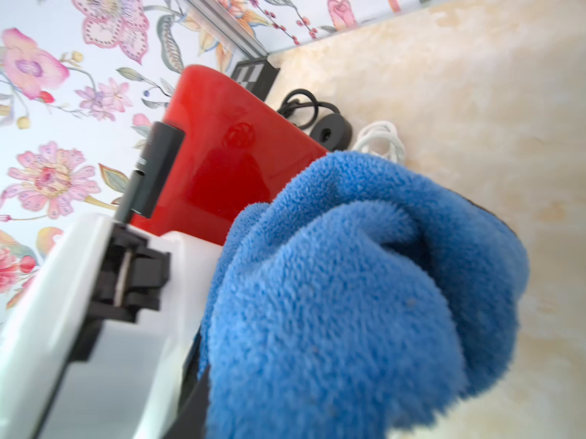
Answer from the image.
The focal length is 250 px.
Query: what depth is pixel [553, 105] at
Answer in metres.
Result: Its depth is about 0.195m.
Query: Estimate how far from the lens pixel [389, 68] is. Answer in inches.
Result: Roughly 12.1in.
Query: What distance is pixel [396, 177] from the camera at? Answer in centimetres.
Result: Looks like 6.9cm.
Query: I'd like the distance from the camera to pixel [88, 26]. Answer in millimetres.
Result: 420mm from the camera.
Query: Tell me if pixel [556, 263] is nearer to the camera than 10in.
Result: yes
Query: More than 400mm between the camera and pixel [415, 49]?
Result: no
